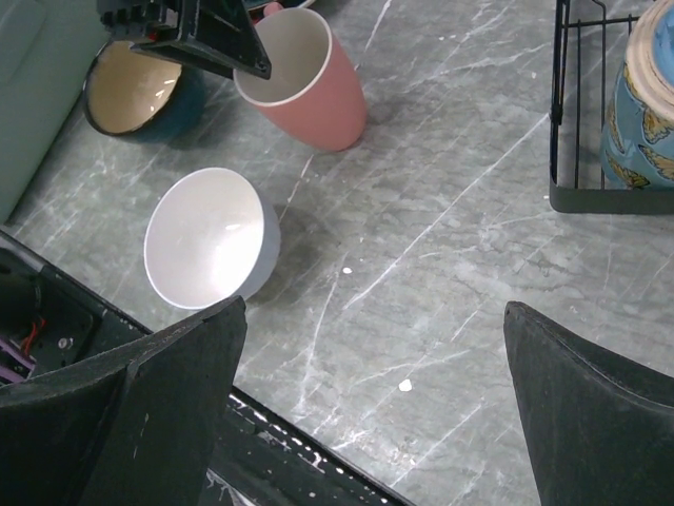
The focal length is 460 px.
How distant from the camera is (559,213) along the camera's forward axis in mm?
329

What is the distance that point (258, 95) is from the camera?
0.364 m

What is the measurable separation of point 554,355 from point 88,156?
589 mm

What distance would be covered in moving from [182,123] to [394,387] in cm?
32.4

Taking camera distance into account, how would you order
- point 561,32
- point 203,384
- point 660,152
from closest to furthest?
point 203,384, point 660,152, point 561,32

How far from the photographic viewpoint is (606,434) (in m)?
0.072

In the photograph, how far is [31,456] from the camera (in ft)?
0.221

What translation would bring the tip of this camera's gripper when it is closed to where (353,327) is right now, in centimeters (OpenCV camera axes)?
(0.3, 4.3, 23.0)

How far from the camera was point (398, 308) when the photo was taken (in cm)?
36.7

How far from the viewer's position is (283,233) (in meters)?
0.428

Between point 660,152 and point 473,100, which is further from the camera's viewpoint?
point 473,100

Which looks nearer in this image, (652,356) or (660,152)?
(660,152)

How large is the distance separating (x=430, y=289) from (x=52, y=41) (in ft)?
1.611

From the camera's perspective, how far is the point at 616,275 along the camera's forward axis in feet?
0.997

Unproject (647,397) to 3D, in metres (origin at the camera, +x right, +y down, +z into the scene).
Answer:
(0.048, 0.022, 0.065)

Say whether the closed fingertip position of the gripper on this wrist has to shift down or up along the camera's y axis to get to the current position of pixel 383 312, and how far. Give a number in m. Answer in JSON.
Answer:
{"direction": "down", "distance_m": 0.030}

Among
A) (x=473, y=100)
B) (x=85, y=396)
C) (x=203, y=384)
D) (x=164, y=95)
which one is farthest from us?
(x=164, y=95)

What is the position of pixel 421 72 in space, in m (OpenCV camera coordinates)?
(0.077, -0.164, 0.406)

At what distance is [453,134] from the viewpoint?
1.246 ft

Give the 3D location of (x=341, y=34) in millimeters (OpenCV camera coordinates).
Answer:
(5, -217, 452)

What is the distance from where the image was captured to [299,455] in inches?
14.72

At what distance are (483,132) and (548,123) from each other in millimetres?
51

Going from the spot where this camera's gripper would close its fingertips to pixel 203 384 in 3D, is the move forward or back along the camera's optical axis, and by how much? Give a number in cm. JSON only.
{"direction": "back", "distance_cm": 2.7}

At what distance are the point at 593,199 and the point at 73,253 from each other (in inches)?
20.60

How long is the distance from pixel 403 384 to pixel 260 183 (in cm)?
23.2

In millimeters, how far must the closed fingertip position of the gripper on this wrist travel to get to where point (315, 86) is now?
222
